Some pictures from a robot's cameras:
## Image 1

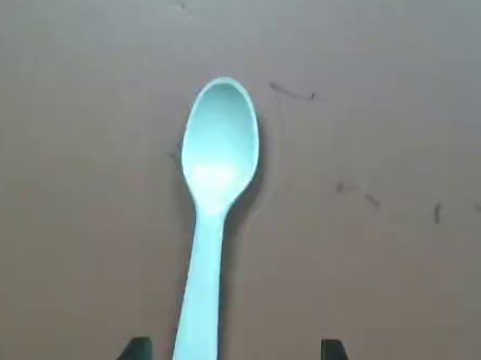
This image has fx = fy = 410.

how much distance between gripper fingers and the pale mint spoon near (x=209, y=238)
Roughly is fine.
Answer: The gap is 2 inches.
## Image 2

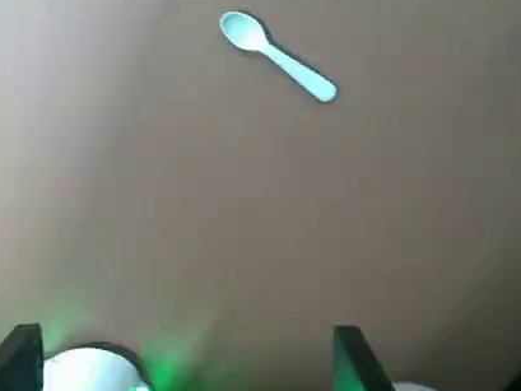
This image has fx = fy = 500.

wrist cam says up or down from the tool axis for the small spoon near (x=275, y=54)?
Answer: Nudge it up.
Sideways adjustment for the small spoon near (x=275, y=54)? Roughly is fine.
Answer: 3 inches right, more or less.
